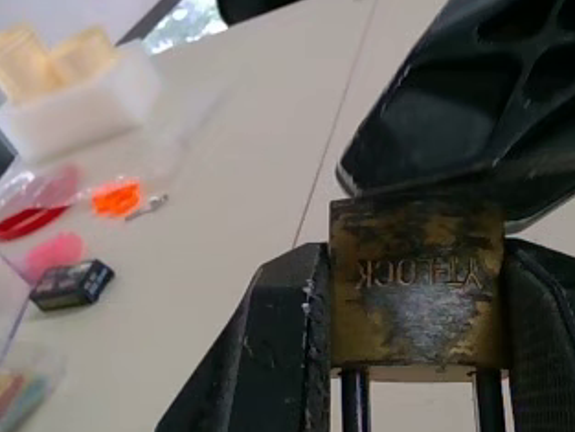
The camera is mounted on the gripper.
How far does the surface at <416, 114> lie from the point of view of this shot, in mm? 95
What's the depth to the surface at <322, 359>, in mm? 78
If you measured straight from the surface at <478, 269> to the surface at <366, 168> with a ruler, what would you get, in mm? 20
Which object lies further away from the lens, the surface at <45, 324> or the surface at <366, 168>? surface at <45, 324>
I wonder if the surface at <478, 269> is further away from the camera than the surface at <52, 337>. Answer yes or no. no
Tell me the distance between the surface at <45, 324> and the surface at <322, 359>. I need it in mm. 373
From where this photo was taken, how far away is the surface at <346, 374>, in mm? 96
